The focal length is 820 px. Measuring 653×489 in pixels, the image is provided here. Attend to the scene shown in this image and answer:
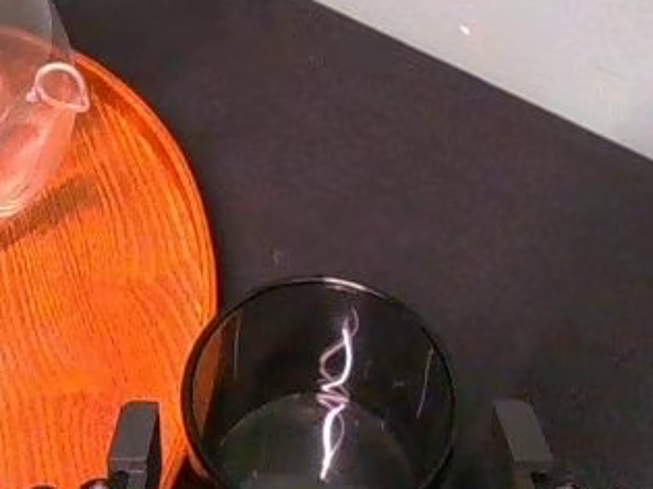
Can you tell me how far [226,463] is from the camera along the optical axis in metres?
0.242

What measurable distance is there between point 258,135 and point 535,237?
0.392 ft

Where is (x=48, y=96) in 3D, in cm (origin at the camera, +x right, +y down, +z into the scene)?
(-7.6, -4.1, 21.9)

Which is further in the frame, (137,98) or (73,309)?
(137,98)

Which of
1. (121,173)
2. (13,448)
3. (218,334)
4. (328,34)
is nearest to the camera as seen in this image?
(218,334)

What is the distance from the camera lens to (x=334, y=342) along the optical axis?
0.237 metres

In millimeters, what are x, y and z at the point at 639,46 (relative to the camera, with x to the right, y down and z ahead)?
(122, -78, 318)

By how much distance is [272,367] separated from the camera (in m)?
0.241

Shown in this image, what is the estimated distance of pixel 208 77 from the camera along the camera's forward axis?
36.6cm

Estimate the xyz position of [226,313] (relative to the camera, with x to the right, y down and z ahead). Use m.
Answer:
(-0.025, 0.017, 0.208)

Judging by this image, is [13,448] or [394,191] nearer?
[13,448]

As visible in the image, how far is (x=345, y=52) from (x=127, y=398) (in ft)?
0.658

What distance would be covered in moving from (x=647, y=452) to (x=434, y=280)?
87 millimetres

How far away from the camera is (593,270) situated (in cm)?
30.0

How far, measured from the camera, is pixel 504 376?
270 millimetres

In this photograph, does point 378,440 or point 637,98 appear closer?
point 378,440

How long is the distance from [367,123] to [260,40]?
0.077 metres

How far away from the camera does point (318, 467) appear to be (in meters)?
0.245

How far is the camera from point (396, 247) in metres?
0.304

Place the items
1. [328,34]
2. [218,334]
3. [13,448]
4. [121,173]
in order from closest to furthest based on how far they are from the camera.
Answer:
[218,334] < [13,448] < [121,173] < [328,34]

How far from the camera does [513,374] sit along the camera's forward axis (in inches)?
10.65

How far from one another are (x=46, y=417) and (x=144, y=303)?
4.9 centimetres

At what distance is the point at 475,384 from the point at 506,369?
1.2 cm
